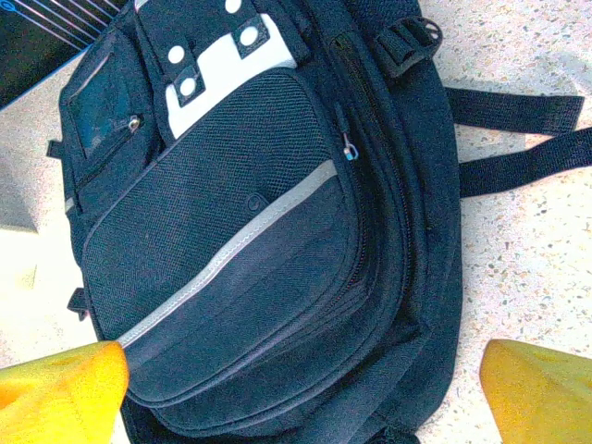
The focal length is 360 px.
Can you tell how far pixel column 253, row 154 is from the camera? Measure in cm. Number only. 21.4
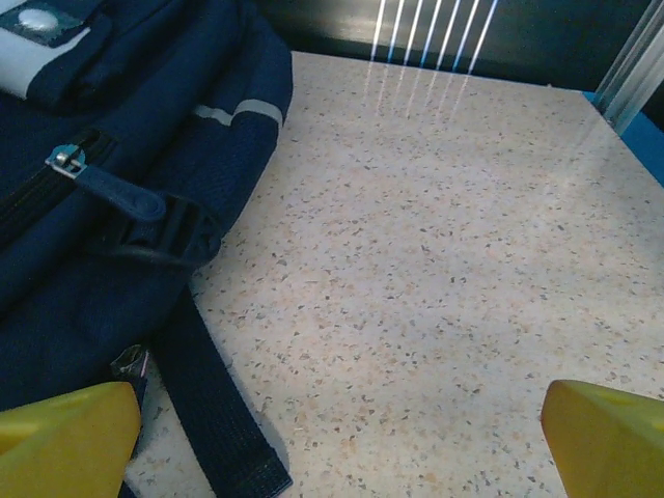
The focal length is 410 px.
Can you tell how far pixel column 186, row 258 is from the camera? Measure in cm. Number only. 15.0
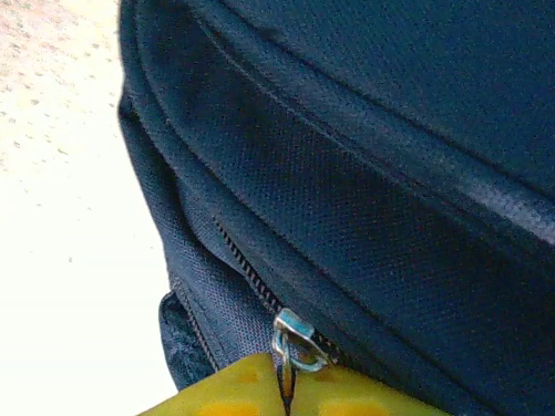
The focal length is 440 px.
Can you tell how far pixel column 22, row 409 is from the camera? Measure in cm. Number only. 22.6
